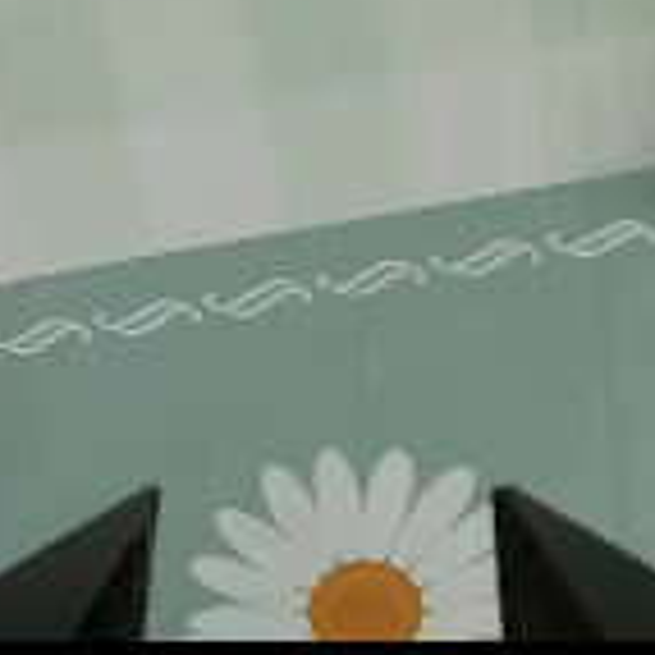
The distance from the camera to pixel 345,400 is 35 cm.
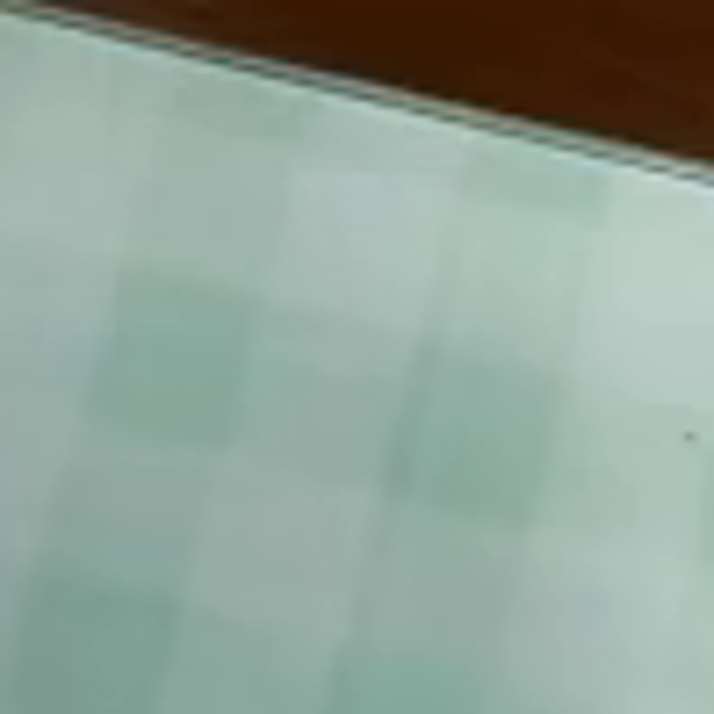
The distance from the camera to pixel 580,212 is 44 cm.
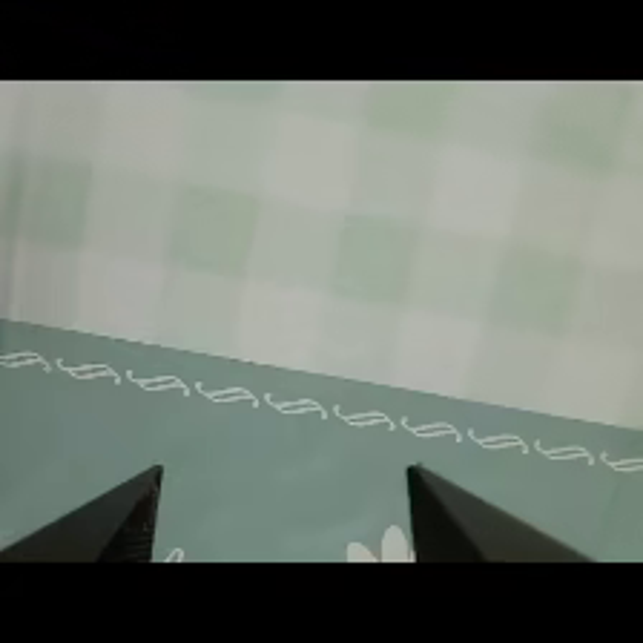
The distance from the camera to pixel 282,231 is 32 cm.
